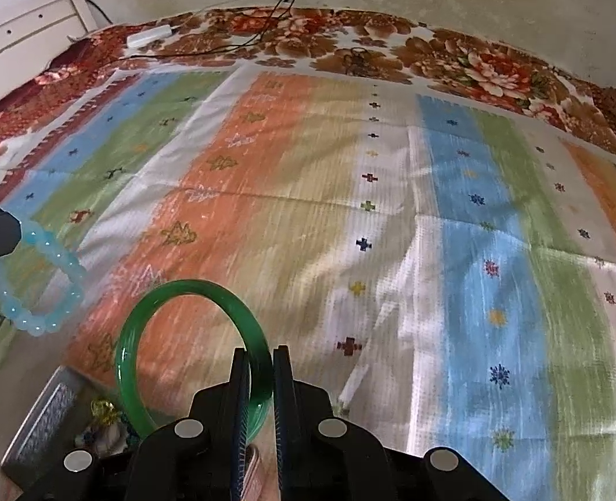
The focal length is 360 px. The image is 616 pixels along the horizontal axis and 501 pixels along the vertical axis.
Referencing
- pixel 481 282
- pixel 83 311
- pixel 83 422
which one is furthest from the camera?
pixel 481 282

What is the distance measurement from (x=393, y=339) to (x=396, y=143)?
31.6 centimetres

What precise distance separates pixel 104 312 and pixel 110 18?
4.103 ft

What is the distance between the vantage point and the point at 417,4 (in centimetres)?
78.8

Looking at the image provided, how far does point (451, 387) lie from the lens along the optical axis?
0.252 m

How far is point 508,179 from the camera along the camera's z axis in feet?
1.512

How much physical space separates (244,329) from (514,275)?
0.324 m

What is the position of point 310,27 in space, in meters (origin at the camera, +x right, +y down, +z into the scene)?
(0.023, -0.611, 0.841)

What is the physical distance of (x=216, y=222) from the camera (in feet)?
1.207

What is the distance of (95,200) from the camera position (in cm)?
38.6

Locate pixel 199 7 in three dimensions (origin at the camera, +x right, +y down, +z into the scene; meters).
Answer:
(-0.316, -0.786, 0.911)

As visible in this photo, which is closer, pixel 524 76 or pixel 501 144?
pixel 501 144

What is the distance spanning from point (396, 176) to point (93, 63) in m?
0.907

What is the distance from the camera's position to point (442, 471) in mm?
60

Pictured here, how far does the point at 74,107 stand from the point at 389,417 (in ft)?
2.609

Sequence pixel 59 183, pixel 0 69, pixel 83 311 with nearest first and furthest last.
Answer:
1. pixel 83 311
2. pixel 59 183
3. pixel 0 69

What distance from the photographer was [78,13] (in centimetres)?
87.3

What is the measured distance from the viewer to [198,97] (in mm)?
594

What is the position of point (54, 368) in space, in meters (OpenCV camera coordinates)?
(-0.212, 0.098, 0.233)

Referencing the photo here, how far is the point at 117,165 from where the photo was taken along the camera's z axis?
43.8cm

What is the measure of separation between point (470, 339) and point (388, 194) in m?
0.195

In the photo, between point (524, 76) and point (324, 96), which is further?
point (524, 76)

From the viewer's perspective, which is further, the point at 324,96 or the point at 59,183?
the point at 324,96
